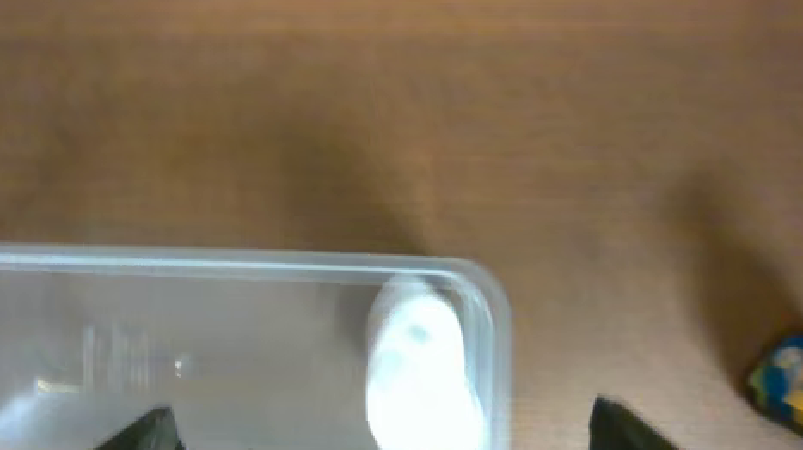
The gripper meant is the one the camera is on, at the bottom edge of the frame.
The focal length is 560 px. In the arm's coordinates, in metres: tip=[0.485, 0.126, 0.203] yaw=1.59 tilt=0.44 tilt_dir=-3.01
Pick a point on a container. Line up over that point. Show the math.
Container: pixel (2, 349)
Going straight down, the gripper lands at: (383, 298)
Offset right in the image ≈ -0.224 m
Offset up in the image ≈ -0.035 m
Image right, in the arm's axes = (cos(yaw), sin(yaw)) = (cos(1.59), sin(1.59)) = (-0.019, 1.000)
Image up, in the arm's axes = (-sin(yaw), cos(yaw)) = (-1.000, -0.019)
Move = offset right · image right + offset up · image up = -0.224 · (-0.019, 1.000) + (-0.035) · (-1.000, -0.019) = (0.039, -0.223) m
Target = tip + move = (0.485, 0.126) + (0.039, -0.223) = (0.524, -0.097) m
Distance to move = √(0.039² + (-0.223)²) = 0.226 m
Lined up already (within 0.02 m)? 0.226 ≥ 0.02, so no
